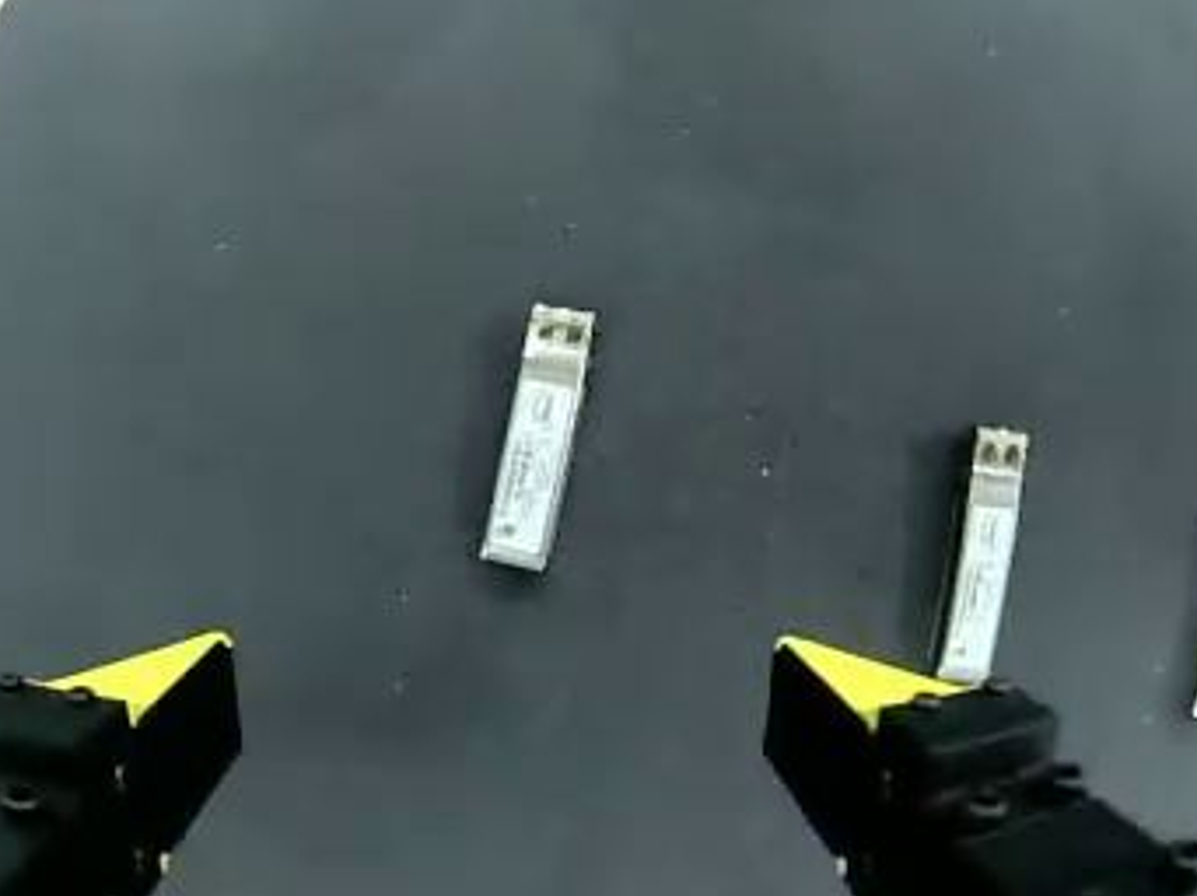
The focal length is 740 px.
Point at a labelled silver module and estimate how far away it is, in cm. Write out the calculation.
Location: (554, 355)
Opposite edges: (512, 566), (567, 309)
Span in pixels = √((567 − 512)² + (566 − 309)²) = 263 px
Actual span ≈ 5.7 cm
Distance = focal length × actual span / span in pixels = 740 × 5.7 / 263 = 16.0 cm
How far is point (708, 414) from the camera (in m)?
0.158
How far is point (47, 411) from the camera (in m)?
0.190
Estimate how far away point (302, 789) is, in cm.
15.3
